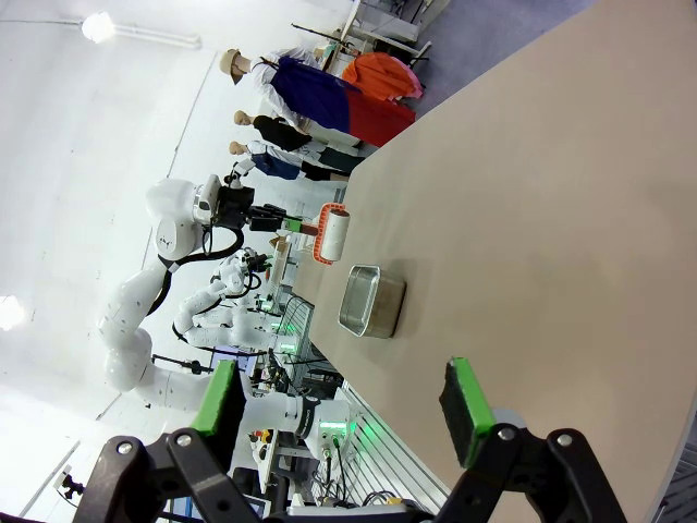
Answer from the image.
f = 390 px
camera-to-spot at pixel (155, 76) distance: 3846 millimeters.
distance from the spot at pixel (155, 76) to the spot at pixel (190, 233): 4199 millimeters.
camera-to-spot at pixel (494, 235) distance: 466 millimeters.
